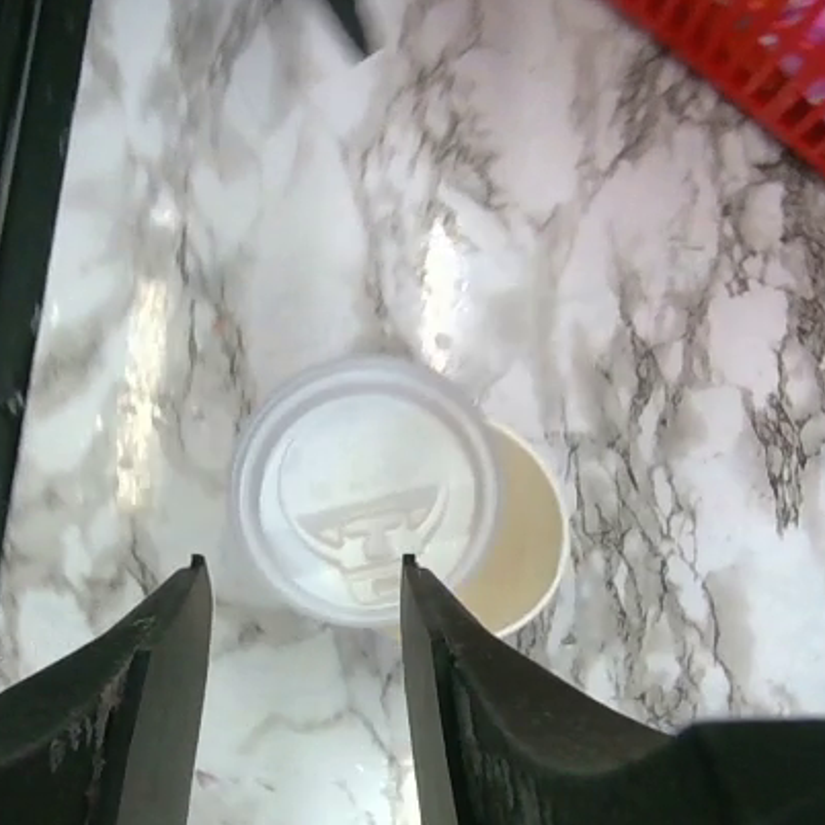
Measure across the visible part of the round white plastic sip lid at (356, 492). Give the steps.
Real size ≈ 9.2 cm
Opposite edges: (251, 556), (481, 417)
Apparent size = √((481 − 251)² + (556 − 417)²) = 269 px
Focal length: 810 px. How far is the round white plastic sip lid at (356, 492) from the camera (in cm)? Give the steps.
Distance = focal length × real size ÷ apparent size = 810 × 9.2 ÷ 269 = 27.7 cm
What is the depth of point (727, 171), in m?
0.422
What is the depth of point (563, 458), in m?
0.398
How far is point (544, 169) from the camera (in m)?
0.422
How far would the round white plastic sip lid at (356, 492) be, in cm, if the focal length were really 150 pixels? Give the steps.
Distance = focal length × real size ÷ apparent size = 150 × 9.2 ÷ 269 = 5.1 cm
